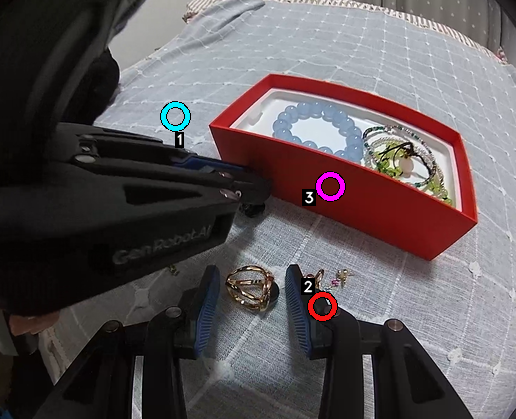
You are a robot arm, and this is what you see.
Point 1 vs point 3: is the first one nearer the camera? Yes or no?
no

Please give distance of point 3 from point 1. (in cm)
About 23.2 cm apart.

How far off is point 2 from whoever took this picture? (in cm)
The depth is 7.9 cm.

